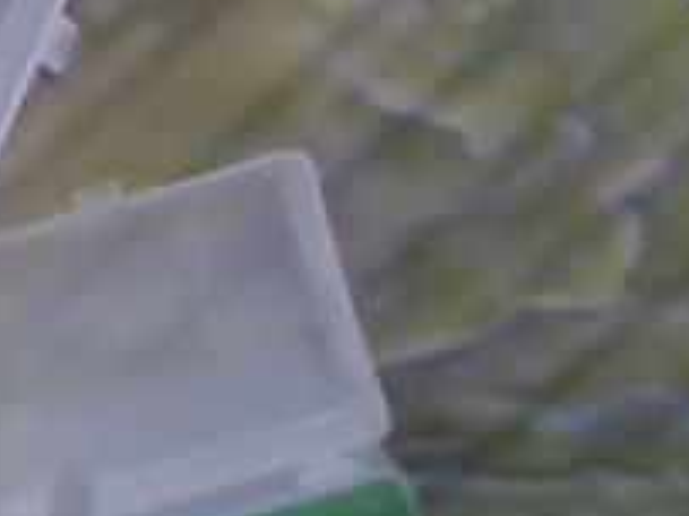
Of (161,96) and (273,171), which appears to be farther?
(161,96)

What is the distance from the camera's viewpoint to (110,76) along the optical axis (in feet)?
1.735

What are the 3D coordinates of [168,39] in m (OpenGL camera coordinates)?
(-0.061, 0.076, -0.530)

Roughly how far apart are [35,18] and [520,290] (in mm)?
247

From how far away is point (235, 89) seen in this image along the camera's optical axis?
0.542 metres

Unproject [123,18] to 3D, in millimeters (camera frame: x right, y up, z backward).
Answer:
(-75, 83, -524)

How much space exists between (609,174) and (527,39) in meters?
0.062

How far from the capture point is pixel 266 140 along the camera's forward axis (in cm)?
55.0

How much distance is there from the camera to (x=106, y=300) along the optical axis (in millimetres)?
554

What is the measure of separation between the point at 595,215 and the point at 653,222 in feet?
0.074

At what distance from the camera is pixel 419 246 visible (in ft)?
1.898

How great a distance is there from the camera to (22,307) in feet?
1.797

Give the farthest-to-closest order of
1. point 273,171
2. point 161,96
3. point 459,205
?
1. point 459,205
2. point 161,96
3. point 273,171

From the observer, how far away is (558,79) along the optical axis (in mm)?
570

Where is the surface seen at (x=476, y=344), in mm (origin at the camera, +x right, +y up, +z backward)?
(49, -32, -597)

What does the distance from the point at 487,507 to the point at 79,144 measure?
21.8cm

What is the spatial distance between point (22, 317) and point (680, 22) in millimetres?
259

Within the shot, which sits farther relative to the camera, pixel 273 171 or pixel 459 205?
pixel 459 205

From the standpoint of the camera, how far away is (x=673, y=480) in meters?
0.636

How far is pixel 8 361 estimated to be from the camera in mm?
554

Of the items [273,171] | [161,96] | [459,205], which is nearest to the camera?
[273,171]

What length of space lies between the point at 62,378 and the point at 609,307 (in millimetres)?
208
